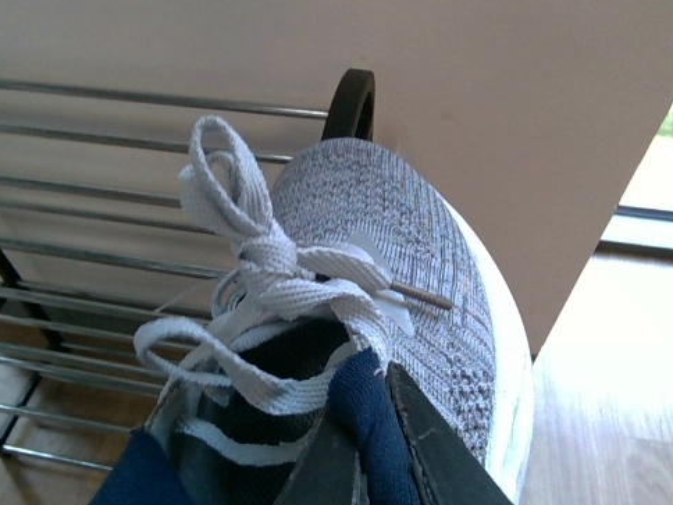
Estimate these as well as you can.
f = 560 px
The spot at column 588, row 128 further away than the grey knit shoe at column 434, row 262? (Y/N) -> Y
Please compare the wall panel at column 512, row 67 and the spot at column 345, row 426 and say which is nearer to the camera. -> the spot at column 345, row 426
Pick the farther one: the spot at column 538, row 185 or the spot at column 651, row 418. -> the spot at column 651, row 418
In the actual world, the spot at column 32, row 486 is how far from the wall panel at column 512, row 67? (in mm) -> around 830 millimeters
